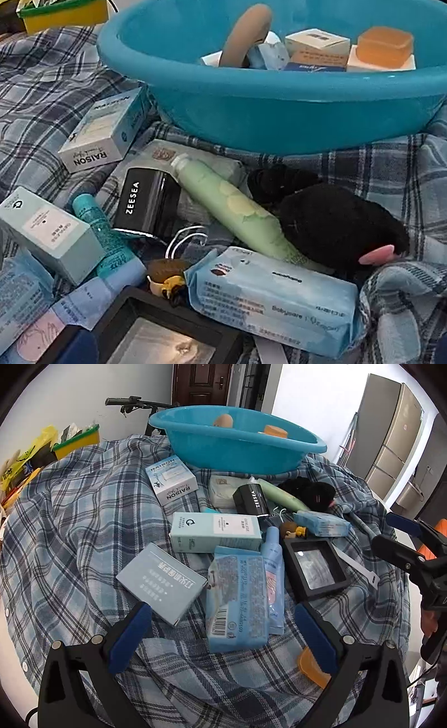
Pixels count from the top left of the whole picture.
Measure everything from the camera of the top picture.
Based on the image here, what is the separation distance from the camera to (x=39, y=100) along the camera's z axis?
441mm

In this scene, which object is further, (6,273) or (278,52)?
(278,52)

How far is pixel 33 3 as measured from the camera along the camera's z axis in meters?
0.581

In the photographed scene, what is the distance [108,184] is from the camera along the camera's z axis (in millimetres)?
294

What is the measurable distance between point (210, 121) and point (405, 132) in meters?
0.137

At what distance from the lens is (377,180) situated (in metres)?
0.258

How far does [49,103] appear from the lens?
36.3cm

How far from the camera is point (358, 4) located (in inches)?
16.67

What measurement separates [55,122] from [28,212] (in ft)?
0.445

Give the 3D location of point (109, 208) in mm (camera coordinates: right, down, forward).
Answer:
(-82, 18, 278)

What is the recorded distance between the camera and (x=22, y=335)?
0.188 metres

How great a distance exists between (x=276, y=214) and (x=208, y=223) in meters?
0.048

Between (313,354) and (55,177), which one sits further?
(55,177)

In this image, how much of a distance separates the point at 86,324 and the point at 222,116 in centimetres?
15.1

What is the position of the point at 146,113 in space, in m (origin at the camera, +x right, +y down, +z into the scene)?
(-0.071, -0.063, 0.360)

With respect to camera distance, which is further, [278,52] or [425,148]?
[278,52]

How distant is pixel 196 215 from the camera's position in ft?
0.842

